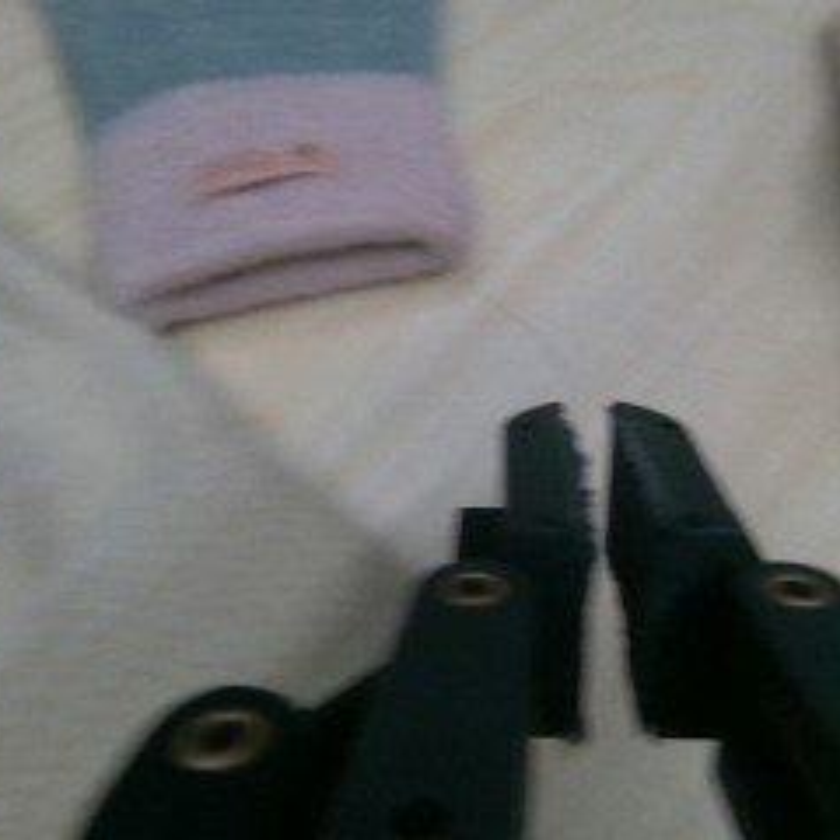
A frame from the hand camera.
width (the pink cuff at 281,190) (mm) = 77
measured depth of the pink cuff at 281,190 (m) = 0.157
